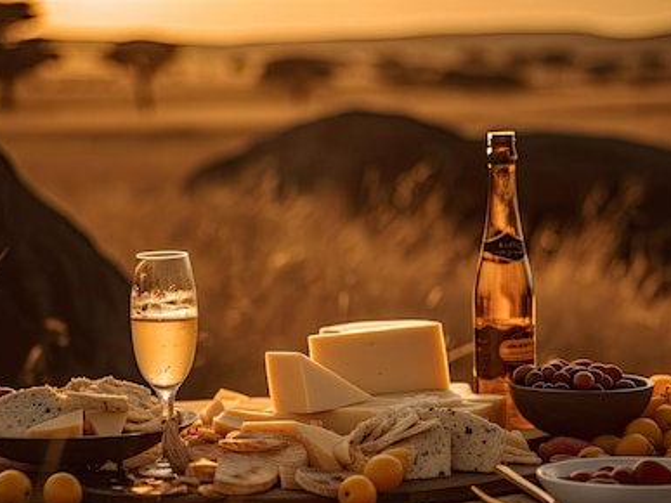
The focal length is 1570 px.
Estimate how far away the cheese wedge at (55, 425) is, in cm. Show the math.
Endpoints: (27, 436), (84, 419)
Real size ≈ 9.8 cm
Size in the image = √((84 − 27)² + (436 − 419)²) = 59 px
Distance from the camera = focal length × real size / size in the image = 1570 × 9.8 / 59 = 260.8 cm
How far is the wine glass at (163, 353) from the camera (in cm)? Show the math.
Endpoints: (166, 250), (166, 455)
Real size ≈ 34.4 cm
Size in the image = 455 − 250 = 205 px
Distance from the camera = focal length × real size / size in the image = 1570 × 34.4 / 205 = 263.5 cm
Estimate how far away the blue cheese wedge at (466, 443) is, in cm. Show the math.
Endpoints: (423, 411), (504, 461)
Real size ≈ 15.8 cm
Size in the image = √((504 − 423)² + (461 − 411)²) = 95 px
Distance from the camera = focal length × real size / size in the image = 1570 × 15.8 / 95 = 261.1 cm
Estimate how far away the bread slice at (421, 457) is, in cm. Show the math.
Endpoints: (394, 446), (451, 446)
Real size ≈ 9.3 cm
Size in the image = 451 − 394 = 57 px
Distance from the camera = focal length × real size / size in the image = 1570 × 9.3 / 57 = 256.2 cm
